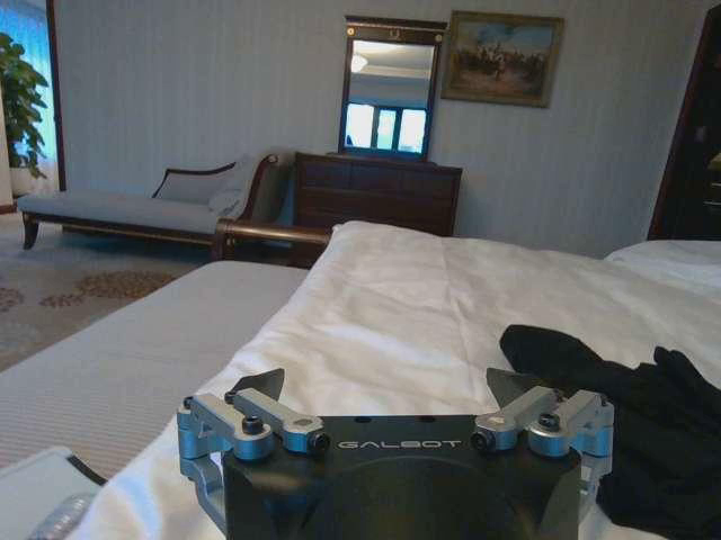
farther from camera (point column 241, row 297 vs the black clothes at column 631, row 417) ... Point column 241, row 297.
measured depth of point column 112, row 39 ... 3.47 m.
which nearer point column 356, row 250 or point column 553, row 344 ... Point column 553, row 344.
real distance the black clothes at column 631, row 417 to point column 148, row 19 ... 4.15 m.
estimated depth of point column 148, row 19 ... 3.41 m.
larger camera distance point column 693, row 269 or point column 99, row 331 ... Point column 693, row 269.
